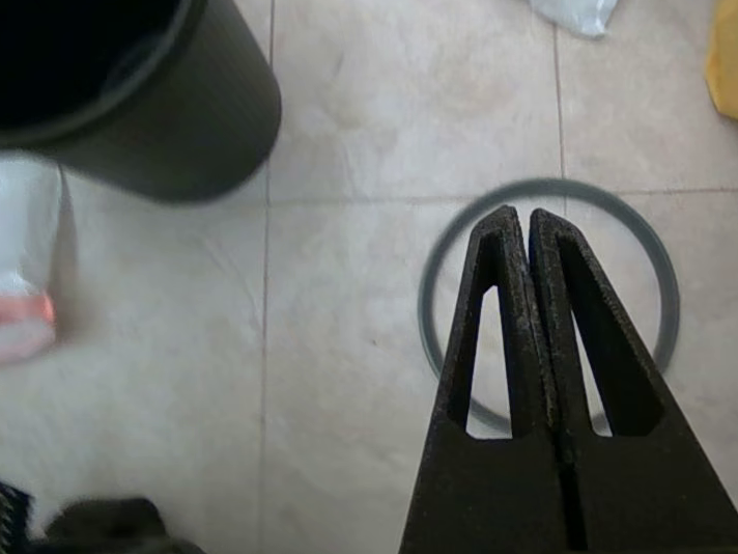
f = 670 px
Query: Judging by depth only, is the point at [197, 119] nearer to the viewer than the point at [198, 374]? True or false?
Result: true
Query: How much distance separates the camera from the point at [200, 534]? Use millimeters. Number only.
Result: 677
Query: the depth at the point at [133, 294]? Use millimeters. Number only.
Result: 720
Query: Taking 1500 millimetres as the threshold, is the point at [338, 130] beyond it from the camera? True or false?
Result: false
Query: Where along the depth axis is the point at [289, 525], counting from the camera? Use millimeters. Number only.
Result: 664
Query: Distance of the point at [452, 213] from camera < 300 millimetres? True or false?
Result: false
